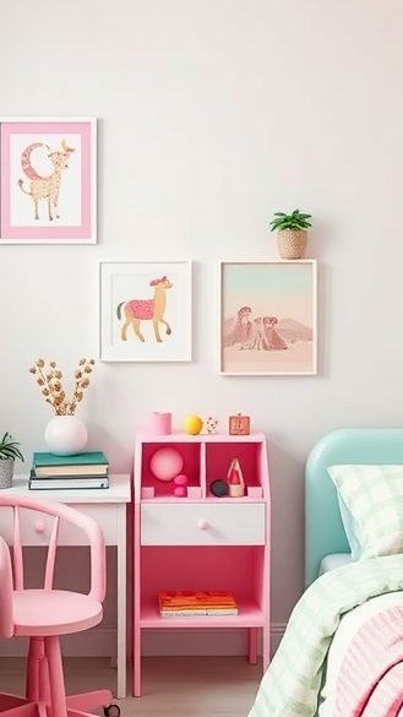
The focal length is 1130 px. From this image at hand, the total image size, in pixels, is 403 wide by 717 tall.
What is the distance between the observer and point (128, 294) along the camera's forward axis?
4.10m

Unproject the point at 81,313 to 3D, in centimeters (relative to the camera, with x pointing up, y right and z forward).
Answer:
(17, -44, 412)

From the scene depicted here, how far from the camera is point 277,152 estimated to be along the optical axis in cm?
411

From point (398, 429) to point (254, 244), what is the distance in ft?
2.79

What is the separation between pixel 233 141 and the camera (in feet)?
13.5

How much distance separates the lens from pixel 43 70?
4.06 metres

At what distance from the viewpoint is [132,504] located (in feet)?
13.3

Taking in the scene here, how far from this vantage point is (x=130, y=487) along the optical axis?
3967 mm

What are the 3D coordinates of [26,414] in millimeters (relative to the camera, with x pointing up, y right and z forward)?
(-205, -640, 4133)

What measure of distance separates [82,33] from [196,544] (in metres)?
1.86

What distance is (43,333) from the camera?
4.12 meters

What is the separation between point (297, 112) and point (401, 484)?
141 cm

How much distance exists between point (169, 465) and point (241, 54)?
150 cm

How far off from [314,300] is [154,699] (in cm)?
149

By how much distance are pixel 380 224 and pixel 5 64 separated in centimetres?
148

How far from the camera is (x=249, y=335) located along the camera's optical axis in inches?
163

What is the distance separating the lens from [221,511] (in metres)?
3.86

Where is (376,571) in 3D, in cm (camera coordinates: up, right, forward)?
(-61, 50, 324)
